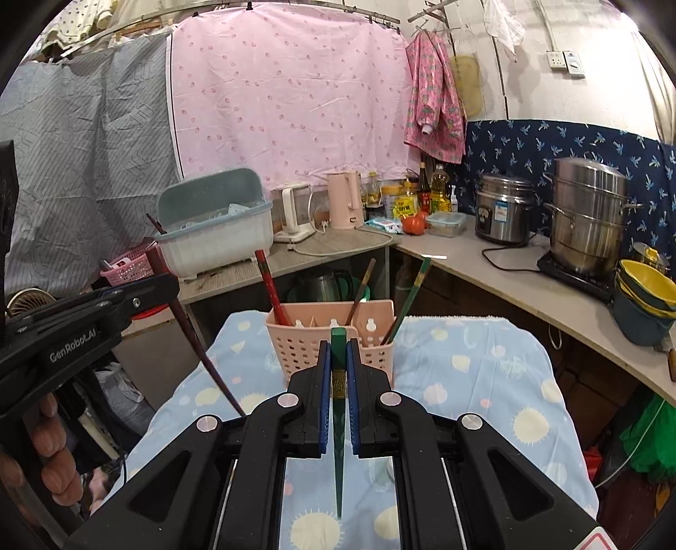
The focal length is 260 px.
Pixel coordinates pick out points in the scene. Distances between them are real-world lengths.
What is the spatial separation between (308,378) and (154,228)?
1.070 metres

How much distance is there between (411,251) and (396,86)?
94.2 centimetres

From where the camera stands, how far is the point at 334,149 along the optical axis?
1074 mm

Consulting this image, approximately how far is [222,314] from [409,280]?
76.8 cm

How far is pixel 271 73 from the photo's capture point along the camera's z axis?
2.583 feet

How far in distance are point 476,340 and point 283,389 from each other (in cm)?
37.4

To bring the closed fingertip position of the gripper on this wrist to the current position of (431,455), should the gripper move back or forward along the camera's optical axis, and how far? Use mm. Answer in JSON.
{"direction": "back", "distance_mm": 76}

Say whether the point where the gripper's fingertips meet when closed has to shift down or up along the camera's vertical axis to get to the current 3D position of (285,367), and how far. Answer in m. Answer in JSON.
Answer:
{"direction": "down", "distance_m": 0.097}

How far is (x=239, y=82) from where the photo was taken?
0.745 meters

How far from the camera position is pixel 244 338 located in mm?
556

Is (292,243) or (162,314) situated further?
(292,243)

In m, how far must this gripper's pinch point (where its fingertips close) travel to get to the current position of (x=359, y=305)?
0.268

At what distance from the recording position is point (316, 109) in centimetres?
95.4

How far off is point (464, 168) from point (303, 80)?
912 millimetres

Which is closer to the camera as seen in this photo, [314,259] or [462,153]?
[314,259]

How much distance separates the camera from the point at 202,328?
0.769 m

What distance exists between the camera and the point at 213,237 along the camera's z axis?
2.401ft

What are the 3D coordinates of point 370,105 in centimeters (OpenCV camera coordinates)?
(15.2, -88.4, 106.7)

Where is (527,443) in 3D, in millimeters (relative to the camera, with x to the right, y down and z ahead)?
(268, 226, 249)

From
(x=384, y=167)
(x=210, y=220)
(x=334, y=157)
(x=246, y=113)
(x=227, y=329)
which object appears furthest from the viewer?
(x=384, y=167)

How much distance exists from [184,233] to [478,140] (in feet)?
4.315

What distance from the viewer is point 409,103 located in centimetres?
103.8

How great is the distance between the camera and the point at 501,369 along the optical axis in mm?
376

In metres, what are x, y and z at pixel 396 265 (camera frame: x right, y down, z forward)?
(0.243, -0.083, 1.106)

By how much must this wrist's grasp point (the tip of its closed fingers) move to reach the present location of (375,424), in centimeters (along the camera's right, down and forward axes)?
(1.0, 0.6, -5.9)

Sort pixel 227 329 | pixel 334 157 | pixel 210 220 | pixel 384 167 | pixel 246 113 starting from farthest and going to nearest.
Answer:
pixel 384 167, pixel 334 157, pixel 246 113, pixel 210 220, pixel 227 329

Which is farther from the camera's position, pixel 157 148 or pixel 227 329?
pixel 157 148
